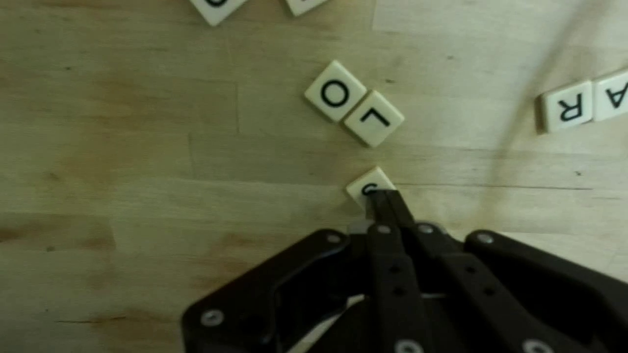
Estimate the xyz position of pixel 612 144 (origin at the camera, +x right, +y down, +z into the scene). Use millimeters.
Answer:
(136, -15, 166)

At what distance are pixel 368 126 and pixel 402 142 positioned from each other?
20 mm

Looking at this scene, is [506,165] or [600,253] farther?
[600,253]

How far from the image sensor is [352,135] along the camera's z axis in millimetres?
158

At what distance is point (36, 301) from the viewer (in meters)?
0.202

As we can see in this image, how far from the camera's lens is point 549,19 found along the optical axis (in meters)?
0.138

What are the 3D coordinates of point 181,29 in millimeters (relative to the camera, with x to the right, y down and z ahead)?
(-50, -55, 134)

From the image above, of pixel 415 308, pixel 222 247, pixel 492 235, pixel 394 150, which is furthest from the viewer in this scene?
pixel 222 247

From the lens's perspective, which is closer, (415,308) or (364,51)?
(415,308)

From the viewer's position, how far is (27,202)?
170 millimetres

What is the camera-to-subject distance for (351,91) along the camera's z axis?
144mm

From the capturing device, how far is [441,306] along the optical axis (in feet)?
0.301

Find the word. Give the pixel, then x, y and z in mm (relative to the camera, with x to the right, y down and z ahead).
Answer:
(584,101), at (112, -32, 150)

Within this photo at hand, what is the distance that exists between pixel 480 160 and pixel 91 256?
0.200 meters

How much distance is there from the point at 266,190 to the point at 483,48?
110 mm

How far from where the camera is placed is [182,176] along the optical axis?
0.166 metres

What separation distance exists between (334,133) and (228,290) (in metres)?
0.086

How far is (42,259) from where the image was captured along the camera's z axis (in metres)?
0.187
